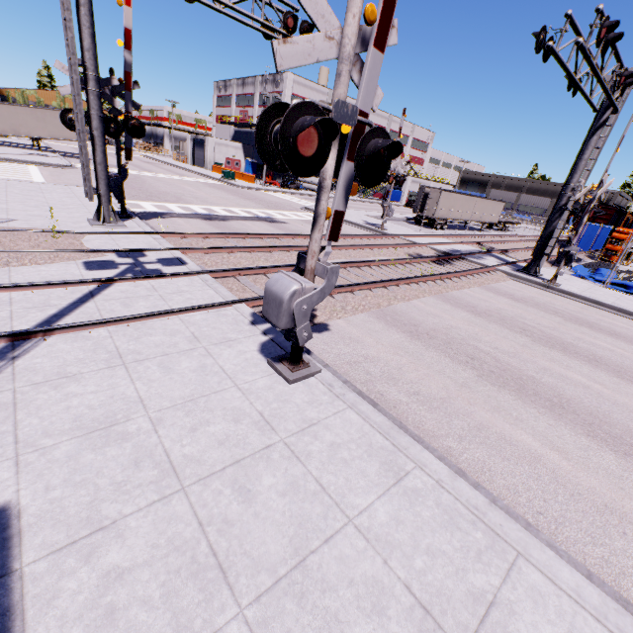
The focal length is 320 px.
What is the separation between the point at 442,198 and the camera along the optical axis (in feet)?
104

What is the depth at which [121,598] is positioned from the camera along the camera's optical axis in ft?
7.98

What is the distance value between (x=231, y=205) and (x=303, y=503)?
2338cm

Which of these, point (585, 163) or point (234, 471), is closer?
point (234, 471)

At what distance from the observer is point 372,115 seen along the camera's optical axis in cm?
5816

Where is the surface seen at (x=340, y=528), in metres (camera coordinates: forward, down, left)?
(3.20, 2.14, -0.24)

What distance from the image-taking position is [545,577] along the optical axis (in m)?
3.11

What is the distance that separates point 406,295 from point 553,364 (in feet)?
15.1

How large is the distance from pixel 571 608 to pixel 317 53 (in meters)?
6.15

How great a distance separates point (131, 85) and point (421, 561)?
53.0 feet

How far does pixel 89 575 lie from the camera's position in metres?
2.53

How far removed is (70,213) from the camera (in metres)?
12.5

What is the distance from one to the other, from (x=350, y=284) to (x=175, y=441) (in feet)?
23.9

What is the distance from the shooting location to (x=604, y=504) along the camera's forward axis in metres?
4.36

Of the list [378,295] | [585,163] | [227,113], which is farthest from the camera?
[227,113]

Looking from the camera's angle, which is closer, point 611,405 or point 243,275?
point 611,405

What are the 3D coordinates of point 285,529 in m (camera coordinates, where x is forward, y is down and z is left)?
(3.10, 2.08, 0.30)

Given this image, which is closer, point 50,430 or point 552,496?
point 50,430

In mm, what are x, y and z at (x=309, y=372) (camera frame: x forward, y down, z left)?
(5367, 948, 126)

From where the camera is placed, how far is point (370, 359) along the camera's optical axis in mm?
6809

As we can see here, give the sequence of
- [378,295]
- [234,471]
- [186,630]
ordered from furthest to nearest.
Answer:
[378,295] → [234,471] → [186,630]

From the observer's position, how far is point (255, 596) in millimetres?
2582

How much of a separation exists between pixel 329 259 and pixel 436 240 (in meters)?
12.5
